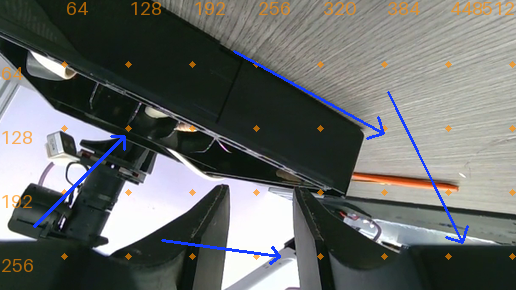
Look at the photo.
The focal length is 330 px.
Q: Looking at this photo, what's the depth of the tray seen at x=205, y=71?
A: 0.188 metres
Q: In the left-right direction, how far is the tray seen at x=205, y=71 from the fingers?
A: left: 0.032 metres
